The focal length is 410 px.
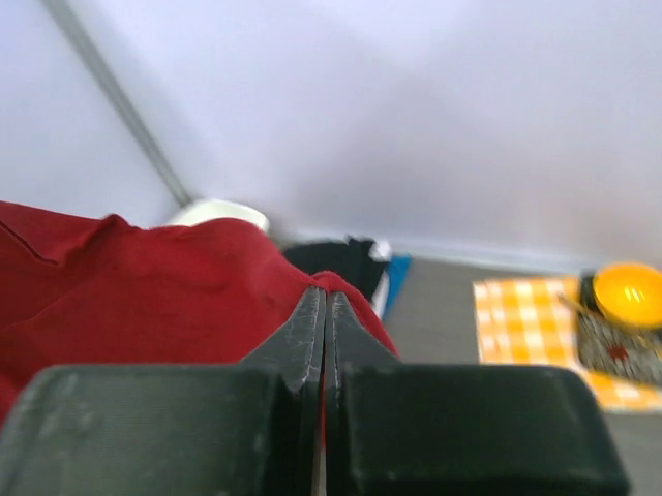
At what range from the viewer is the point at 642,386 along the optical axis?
578mm

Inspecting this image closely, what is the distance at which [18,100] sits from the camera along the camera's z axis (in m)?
0.711

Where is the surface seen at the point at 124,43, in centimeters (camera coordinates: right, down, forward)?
(-39.5, -38.7, 76.2)

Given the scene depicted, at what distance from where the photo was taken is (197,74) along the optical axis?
75.2 cm

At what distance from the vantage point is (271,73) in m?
0.690

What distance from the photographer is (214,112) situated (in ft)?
2.643

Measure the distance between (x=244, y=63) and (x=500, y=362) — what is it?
0.662 m

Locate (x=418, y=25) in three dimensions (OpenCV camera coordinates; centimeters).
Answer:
(11.7, -30.2, 54.6)

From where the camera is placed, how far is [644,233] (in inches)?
25.85

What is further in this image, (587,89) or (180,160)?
(180,160)

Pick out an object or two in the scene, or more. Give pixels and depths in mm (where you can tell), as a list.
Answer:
- orange bowl (626, 290): 639 mm
- folded black t-shirt (336, 258): 824 mm
- orange checked cloth (522, 320): 697 mm
- white tub (216, 214)

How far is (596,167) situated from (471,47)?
266mm

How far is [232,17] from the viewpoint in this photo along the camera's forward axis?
636mm

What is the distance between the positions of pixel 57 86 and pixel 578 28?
869 mm

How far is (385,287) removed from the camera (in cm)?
77.6

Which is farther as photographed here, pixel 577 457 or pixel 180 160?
pixel 180 160

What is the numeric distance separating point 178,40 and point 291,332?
2.525 ft

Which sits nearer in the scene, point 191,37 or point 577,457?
point 577,457
